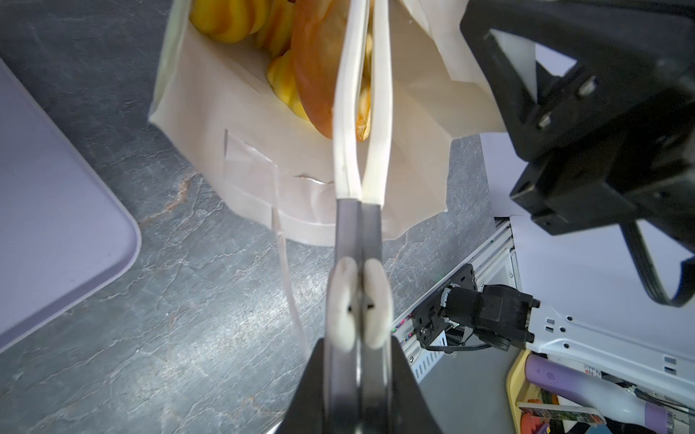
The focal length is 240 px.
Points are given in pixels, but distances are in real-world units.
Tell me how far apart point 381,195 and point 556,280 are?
0.77 metres

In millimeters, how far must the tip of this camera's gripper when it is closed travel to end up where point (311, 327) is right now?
247

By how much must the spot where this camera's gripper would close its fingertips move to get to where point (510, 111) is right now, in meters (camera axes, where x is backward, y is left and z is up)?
(-0.035, -0.084, 0.101)

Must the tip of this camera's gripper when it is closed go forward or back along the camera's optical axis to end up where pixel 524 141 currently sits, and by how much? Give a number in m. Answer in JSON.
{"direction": "forward", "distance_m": 0.035}

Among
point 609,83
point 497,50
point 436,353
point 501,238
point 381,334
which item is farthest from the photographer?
point 501,238

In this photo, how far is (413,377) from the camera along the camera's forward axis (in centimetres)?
7.7

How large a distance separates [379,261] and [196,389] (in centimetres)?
28.5

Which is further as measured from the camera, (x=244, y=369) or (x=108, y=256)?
(x=244, y=369)

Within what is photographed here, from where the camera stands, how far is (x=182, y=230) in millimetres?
242

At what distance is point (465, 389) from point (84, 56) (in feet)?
2.40

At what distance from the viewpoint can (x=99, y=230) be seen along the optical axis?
20.6 centimetres

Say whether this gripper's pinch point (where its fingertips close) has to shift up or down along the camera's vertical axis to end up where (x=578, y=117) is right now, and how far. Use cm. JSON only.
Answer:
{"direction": "up", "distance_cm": 8.9}

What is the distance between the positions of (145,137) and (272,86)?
126 mm

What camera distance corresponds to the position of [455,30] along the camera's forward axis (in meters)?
0.14

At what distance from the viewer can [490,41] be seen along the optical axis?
4.79 inches

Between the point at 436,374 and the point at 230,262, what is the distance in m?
0.43

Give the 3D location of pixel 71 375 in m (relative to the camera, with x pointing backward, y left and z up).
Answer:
(-0.198, 0.227, -0.122)

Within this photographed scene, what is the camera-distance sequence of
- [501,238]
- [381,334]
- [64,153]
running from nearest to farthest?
[381,334] < [64,153] < [501,238]

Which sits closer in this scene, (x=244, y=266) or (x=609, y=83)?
(x=609, y=83)

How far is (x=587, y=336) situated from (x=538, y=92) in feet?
1.11

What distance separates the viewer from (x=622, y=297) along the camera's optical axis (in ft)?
1.77

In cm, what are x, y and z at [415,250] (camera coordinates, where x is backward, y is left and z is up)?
(-43.7, -11.3, -6.2)

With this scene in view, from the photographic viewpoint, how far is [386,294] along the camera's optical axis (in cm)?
6.4

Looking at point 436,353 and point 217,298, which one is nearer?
point 217,298

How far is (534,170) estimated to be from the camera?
123 mm

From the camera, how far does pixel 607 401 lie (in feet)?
1.77

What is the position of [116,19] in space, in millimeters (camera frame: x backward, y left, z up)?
(-217, 210, 162)
